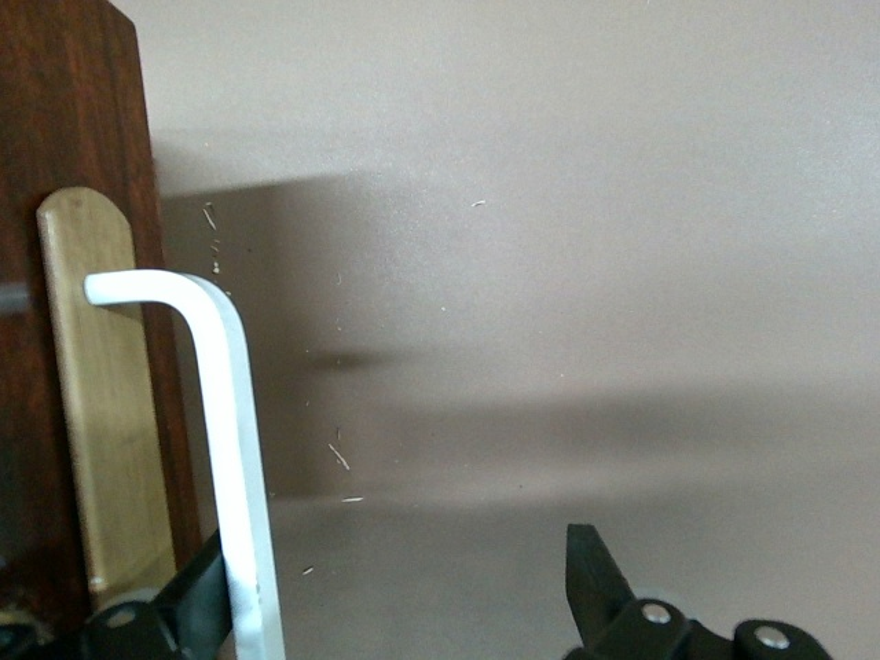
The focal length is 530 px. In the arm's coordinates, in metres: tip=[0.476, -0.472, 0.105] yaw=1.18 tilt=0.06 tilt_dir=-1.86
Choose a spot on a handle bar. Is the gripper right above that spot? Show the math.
Handle bar: pixel (235, 454)
Going straight down, the gripper lands at: (437, 435)
Error right in the image ≈ -0.036 m
Error up in the image ≈ 0.038 m (measured in the arm's xy plane; from this camera angle, the point appears below the landing spot)
Image right, in the arm's axes = (cos(yaw), sin(yaw)) = (cos(1.18), sin(1.18)) = (0.381, 0.925)
Image up, in the arm's axes = (-sin(yaw), cos(yaw)) = (-0.925, 0.381)
Move = error right × image right + error up × image up = -0.036 × (0.381, 0.925) + 0.038 × (-0.925, 0.381) = (-0.049, -0.019) m
Goal = tip + move = (0.476, -0.472) + (-0.049, -0.019) = (0.427, -0.491) m
Distance to move = √((-0.049)² + (-0.019)²) = 0.053 m
Lined up (within 0.02 m)? 0.053 ≥ 0.02, so no
